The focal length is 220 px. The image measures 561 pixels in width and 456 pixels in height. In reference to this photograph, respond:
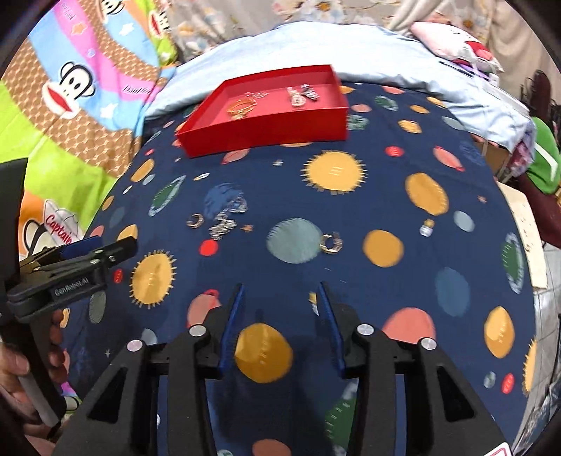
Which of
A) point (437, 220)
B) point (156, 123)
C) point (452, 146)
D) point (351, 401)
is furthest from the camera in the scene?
point (156, 123)

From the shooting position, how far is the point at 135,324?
178 mm

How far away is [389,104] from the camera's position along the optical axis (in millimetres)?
298

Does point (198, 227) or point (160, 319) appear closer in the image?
point (160, 319)

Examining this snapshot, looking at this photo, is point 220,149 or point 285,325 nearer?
point 285,325

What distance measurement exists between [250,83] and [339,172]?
0.335 m

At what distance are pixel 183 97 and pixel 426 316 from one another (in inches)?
24.42

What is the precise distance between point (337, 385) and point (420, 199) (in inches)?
7.53

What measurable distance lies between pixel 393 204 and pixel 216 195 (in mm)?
198

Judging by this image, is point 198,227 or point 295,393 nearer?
point 295,393

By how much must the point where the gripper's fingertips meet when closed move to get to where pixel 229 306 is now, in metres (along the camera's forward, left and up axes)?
(-0.032, 0.026, 0.003)

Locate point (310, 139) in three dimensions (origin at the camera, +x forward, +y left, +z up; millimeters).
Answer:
(262, -37, 125)

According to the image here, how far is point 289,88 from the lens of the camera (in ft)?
1.135

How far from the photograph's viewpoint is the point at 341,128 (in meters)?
0.239

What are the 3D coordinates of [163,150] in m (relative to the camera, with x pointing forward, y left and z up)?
(0.353, 0.228, 0.166)

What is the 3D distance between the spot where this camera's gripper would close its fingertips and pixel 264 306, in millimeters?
49

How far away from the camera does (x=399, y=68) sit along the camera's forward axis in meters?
0.348

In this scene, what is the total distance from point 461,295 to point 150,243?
333 mm

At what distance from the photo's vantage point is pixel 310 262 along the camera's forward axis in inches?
7.19

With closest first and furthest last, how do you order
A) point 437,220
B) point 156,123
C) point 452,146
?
point 437,220 < point 452,146 < point 156,123

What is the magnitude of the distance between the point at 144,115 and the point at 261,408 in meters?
0.675

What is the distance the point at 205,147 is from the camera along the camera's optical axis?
28.5cm

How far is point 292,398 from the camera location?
0.127m

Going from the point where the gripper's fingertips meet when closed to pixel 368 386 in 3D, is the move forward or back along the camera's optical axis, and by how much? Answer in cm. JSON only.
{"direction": "back", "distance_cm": 7.9}

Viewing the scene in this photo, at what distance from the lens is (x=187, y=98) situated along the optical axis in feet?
1.388

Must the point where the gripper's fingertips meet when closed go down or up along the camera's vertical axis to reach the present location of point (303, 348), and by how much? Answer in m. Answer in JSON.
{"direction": "down", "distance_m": 0.047}

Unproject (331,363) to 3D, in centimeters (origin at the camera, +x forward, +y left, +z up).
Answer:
(13.7, -3.6, -9.3)
